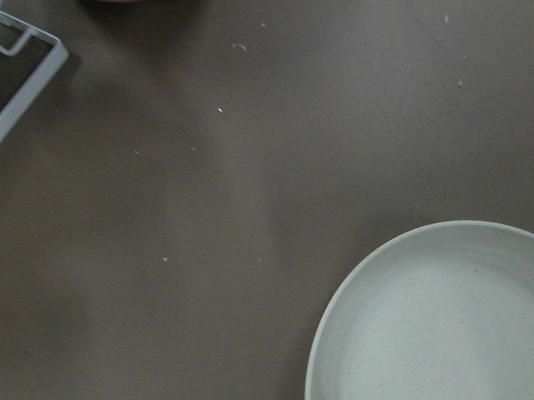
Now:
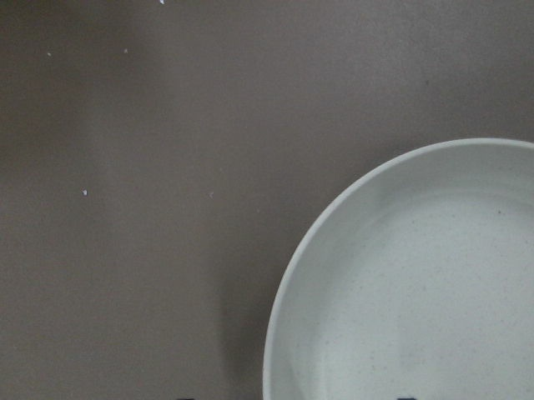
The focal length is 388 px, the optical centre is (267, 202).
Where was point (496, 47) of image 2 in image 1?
[474, 140]
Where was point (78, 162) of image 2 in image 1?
[160, 235]
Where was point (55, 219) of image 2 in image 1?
[145, 279]
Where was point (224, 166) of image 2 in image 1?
[268, 237]
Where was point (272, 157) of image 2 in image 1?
[304, 230]
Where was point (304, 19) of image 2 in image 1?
[326, 121]
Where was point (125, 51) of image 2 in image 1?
[193, 149]
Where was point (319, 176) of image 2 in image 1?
[340, 244]
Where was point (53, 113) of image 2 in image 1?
[140, 197]
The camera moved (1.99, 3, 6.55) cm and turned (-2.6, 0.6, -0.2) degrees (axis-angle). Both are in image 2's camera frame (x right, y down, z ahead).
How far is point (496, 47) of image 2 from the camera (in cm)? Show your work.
In image 1: (474, 140)
Lens distortion: small
Corrected for the turn = (474, 140) rotated by (2.6, -0.6, 0.2) degrees = (471, 123)
Parallax in y = 123 - 47 = 76 px
Pixels from centre = 123 - 202 = -79 px
Depth = (focal length · move down - pixels from centre · move ahead) / parallax = (388 · 3 - (-79) · 6.55) / 76 = (1164 - (-517.45)) / 76 = 1681.45 / 76 = 22.1 cm
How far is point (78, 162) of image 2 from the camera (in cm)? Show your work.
In image 1: (160, 235)
Lens distortion: small
Corrected for the turn = (160, 235) rotated by (2.6, -0.6, 0.2) degrees = (156, 217)
Parallax in x = 156 - 78 = 78 px
Pixels from centre = 156 - 267 = -111 px
Depth = (focal length · move right - pixels from centre · move ahead) / parallax = (388 · 1.99 - (-111) · 6.55) / 78 = (772.12 - (-727.05)) / 78 = 1499.17 / 78 = 19.2 cm
